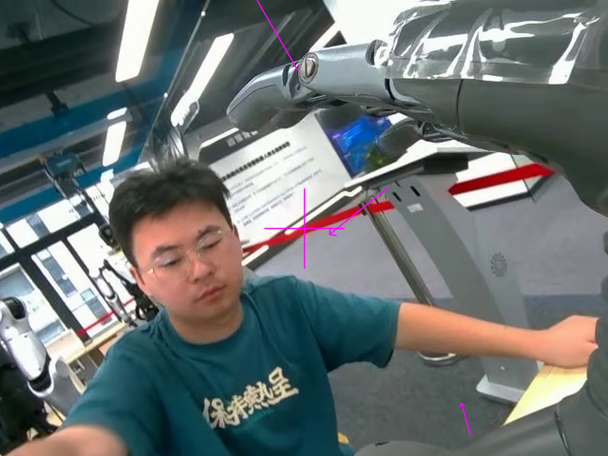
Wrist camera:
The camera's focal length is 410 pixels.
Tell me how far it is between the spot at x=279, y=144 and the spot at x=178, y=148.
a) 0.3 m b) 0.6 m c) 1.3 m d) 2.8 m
d
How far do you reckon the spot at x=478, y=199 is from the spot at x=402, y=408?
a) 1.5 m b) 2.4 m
b
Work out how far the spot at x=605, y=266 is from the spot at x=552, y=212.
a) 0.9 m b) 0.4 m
a
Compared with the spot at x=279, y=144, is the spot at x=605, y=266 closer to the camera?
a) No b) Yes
b
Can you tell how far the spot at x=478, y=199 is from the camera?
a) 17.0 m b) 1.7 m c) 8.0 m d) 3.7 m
d
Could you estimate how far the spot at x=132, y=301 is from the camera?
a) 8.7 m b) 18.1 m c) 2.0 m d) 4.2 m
d
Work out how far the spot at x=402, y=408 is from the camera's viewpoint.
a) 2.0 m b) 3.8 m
a
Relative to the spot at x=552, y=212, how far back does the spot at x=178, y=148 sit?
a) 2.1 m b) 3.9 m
a
